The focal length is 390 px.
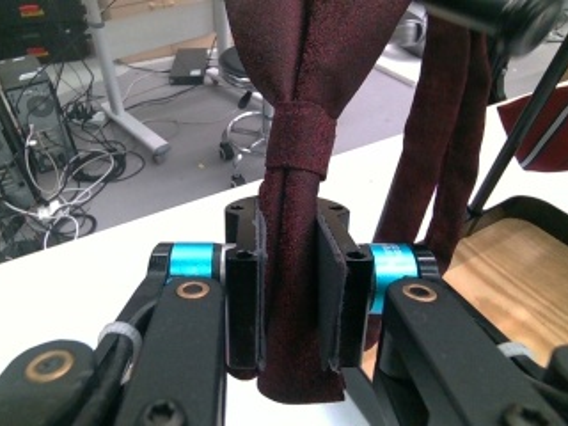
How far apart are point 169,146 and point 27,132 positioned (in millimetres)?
494

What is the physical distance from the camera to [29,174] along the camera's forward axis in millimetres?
1197

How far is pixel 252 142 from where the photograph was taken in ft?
4.97

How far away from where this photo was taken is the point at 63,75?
82.84 inches

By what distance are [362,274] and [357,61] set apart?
1.77 inches

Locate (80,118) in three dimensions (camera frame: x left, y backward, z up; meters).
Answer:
(0.920, -1.657, 0.430)

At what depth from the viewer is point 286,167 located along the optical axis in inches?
3.17

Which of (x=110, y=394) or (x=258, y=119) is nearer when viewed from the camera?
(x=110, y=394)

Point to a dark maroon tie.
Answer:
(300, 134)

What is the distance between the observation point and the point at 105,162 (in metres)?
1.45

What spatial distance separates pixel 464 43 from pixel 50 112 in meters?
1.50

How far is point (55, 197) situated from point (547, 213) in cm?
138.3

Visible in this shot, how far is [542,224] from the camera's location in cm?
29.9

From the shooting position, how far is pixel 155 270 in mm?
79

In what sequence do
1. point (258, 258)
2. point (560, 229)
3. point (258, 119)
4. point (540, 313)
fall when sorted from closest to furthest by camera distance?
point (258, 258)
point (540, 313)
point (560, 229)
point (258, 119)

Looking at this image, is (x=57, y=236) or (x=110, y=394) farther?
(x=57, y=236)

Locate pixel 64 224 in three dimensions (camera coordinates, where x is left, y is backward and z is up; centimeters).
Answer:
(71.4, -118.9, -3.8)

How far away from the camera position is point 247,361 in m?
0.08
